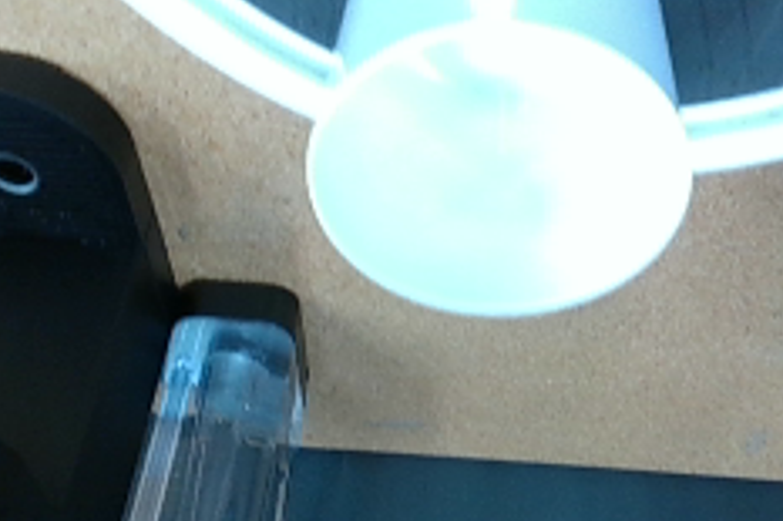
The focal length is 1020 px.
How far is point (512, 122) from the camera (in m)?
0.237
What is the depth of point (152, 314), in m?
0.610
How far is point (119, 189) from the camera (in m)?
0.547
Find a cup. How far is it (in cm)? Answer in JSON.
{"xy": [499, 169], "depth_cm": 23.5}
